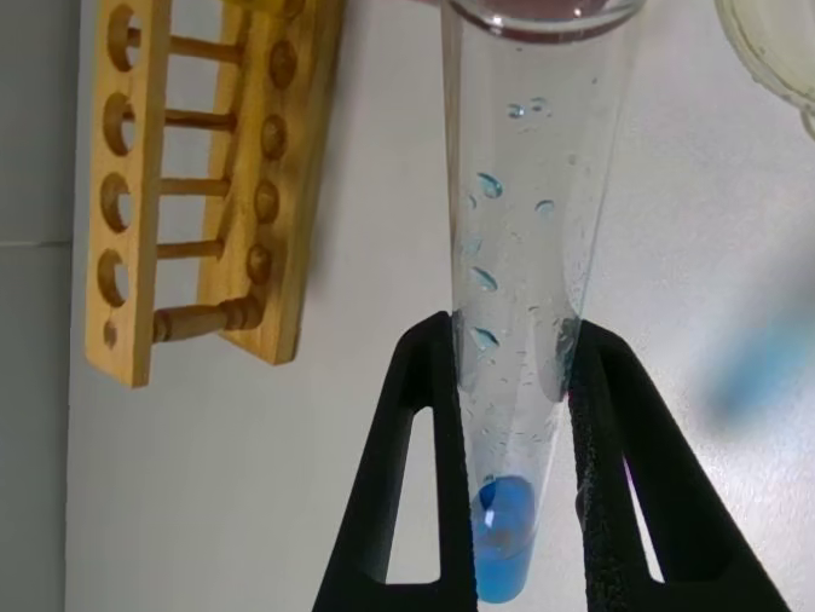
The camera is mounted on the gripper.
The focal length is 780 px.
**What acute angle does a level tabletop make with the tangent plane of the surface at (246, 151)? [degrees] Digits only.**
4

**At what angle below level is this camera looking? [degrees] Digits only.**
47

